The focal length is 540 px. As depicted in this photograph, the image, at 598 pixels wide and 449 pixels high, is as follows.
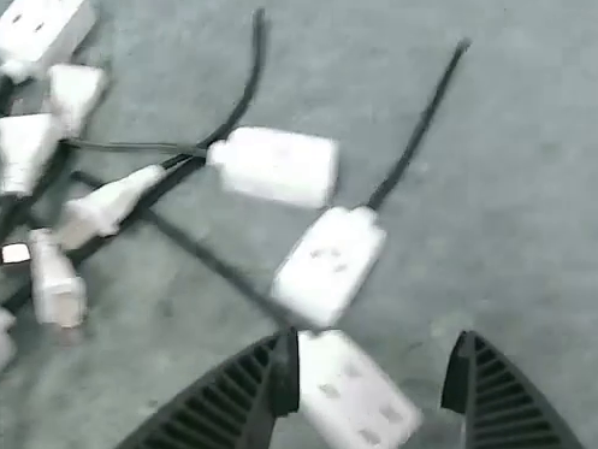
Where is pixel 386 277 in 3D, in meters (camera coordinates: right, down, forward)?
(0.041, 0.025, 0.248)

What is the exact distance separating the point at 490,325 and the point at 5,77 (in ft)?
0.85

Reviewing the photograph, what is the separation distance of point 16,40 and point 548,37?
0.30 metres

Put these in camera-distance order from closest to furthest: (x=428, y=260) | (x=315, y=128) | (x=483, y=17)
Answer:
(x=428, y=260)
(x=315, y=128)
(x=483, y=17)

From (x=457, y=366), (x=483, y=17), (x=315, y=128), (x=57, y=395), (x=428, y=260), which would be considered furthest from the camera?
(x=483, y=17)

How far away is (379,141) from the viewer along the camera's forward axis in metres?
0.28

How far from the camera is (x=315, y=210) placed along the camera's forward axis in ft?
0.85

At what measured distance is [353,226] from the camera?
234 mm

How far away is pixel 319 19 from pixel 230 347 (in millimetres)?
196

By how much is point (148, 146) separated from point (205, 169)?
1.13 inches

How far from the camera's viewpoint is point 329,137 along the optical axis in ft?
0.92

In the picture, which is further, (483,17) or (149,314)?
(483,17)

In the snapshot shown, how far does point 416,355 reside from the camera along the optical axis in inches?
9.16

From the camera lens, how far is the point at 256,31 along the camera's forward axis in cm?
30.6

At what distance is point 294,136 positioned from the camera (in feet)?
0.85

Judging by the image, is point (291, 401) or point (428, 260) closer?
point (291, 401)

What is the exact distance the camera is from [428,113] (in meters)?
0.29

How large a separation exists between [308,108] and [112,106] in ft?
0.32

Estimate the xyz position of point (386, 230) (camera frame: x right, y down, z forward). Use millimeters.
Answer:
(42, 3, 259)

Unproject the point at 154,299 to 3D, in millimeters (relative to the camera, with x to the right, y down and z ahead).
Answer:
(-61, 32, 234)

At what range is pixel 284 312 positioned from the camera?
9.30 inches

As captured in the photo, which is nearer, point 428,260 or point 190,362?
point 190,362
